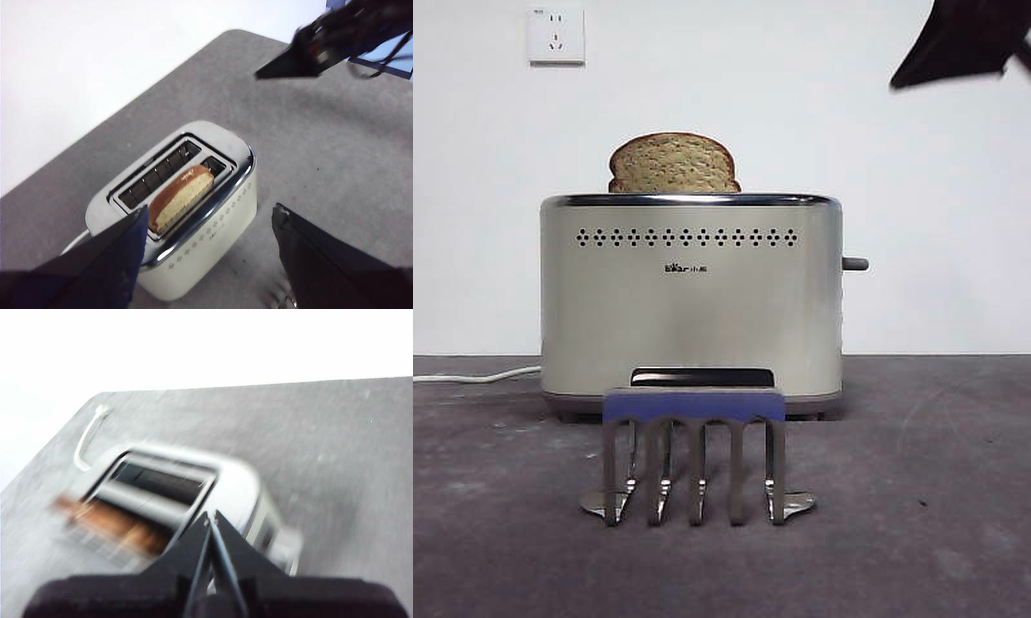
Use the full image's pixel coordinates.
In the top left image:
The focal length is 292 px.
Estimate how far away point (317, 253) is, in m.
0.091
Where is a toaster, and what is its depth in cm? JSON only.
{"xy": [193, 244], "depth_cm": 39.8}
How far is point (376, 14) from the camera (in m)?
0.327
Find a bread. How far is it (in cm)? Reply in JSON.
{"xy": [181, 196], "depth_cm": 37.4}
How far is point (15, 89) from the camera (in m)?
0.613
